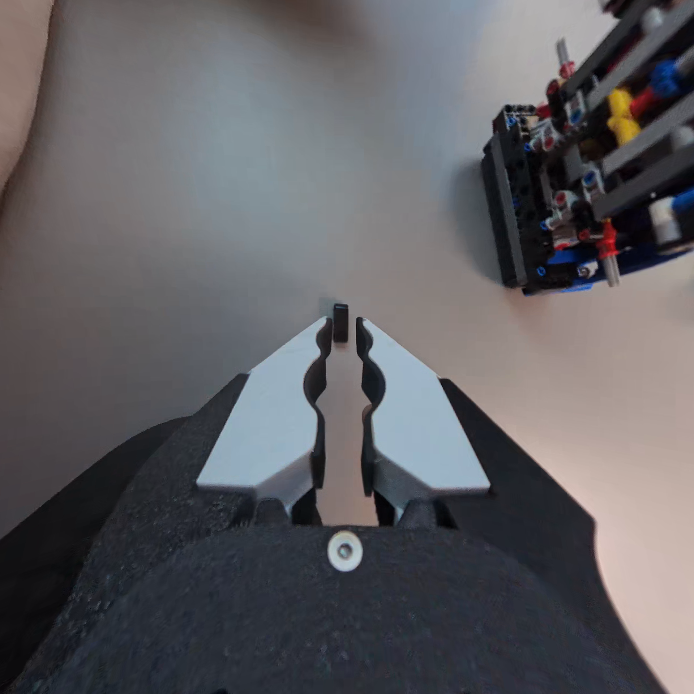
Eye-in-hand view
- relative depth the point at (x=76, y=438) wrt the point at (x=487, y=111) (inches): -2.9
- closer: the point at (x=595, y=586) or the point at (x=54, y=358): point at (x=595, y=586)
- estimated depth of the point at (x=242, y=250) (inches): 6.8
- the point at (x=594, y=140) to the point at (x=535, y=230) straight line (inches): 1.7
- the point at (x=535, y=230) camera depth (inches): 6.6
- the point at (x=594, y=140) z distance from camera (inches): 5.6
